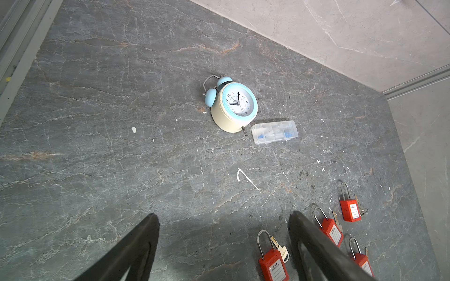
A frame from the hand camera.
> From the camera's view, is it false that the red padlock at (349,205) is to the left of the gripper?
yes
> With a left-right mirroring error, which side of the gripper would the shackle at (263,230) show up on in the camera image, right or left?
left
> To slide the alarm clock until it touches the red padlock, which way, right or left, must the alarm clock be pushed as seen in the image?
right
